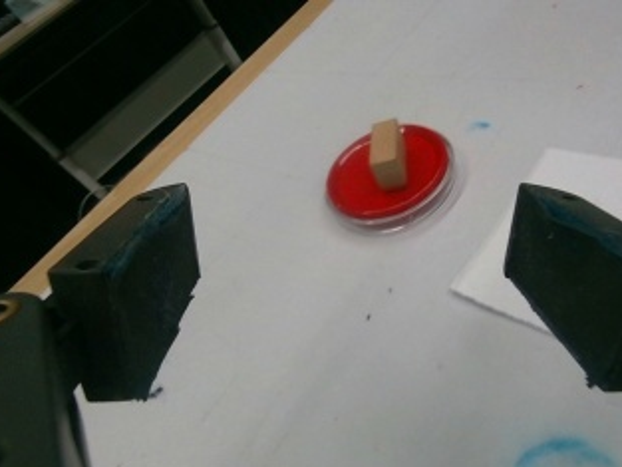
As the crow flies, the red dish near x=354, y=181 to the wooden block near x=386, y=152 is 38 mm.
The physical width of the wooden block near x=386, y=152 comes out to 19 mm.
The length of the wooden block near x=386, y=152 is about 40 mm.
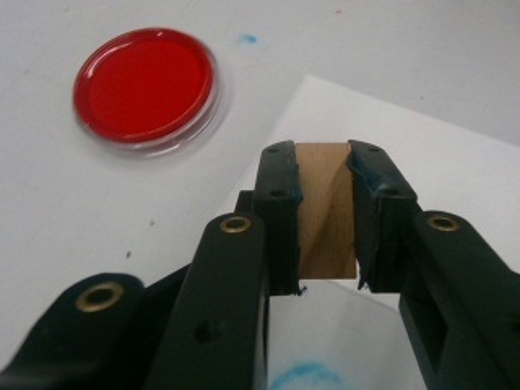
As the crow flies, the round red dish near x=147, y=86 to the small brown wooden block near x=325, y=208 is 142 mm.
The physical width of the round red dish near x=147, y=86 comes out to 77 mm.
